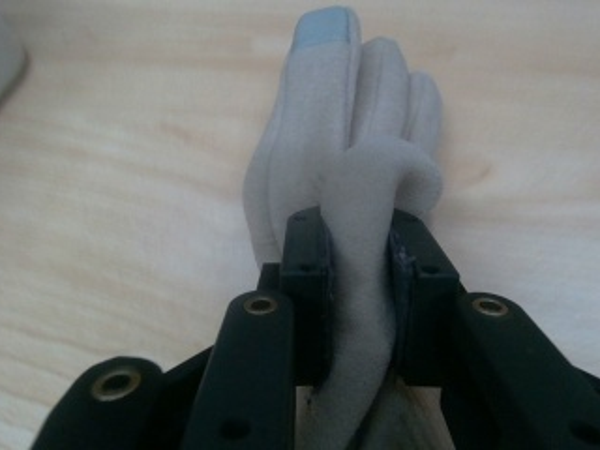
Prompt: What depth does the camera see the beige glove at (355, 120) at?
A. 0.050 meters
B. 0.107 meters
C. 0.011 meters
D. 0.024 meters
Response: B. 0.107 meters

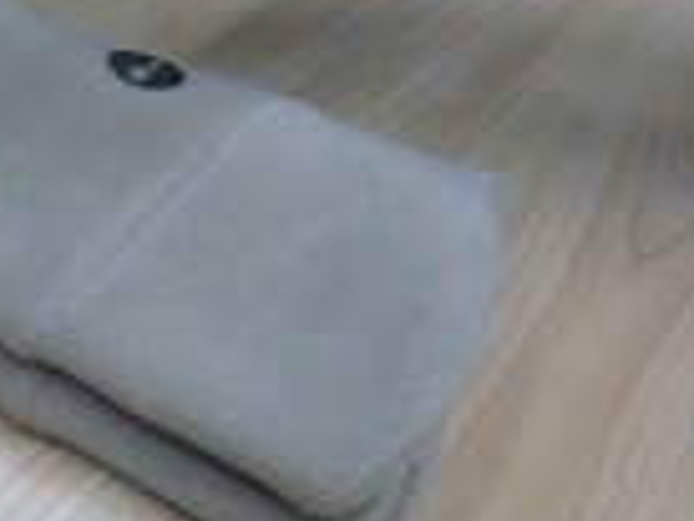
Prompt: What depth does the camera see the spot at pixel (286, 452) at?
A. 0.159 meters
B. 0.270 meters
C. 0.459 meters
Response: A. 0.159 meters

